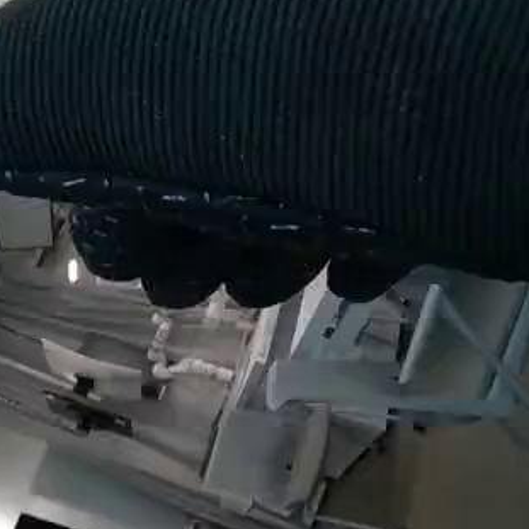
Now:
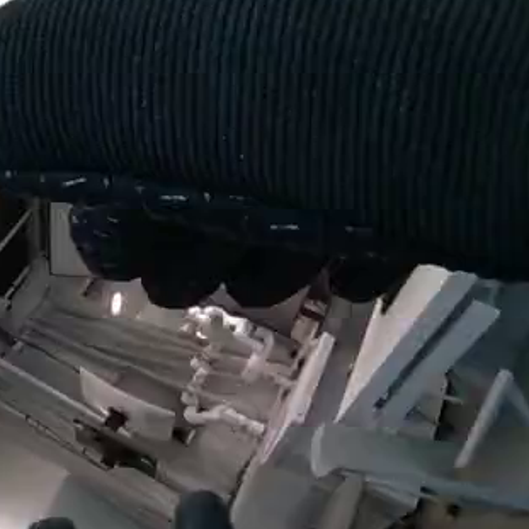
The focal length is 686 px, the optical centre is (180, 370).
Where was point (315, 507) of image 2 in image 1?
[289, 443]
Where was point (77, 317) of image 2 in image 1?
[33, 288]
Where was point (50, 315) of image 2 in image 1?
[5, 291]
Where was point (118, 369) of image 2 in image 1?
[81, 336]
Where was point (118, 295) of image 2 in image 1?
[73, 262]
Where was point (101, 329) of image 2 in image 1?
[58, 297]
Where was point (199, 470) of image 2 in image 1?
[174, 423]
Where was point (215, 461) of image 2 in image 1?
[188, 413]
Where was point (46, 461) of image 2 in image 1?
[24, 436]
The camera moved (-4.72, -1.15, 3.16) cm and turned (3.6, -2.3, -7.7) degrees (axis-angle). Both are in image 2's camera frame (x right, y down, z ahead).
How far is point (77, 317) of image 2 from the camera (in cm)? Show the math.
Same point in image 1: (33, 288)
Lens distortion: small
Without the rotation = (33, 288) rotated by (-3.6, 2.3, 7.7) degrees = (72, 315)
Parallax in x = 72 - 77 = -5 px, too small to triangulate
Depth by eye: about 522.1 cm
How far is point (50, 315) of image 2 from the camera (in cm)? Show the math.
Same point in image 1: (5, 291)
Lens distortion: small
Without the rotation = (5, 291) rotated by (-3.6, 2.3, 7.7) degrees = (44, 314)
Parallax in x = 44 - 50 = -6 px, too small to triangulate
Depth by eye: about 520.4 cm
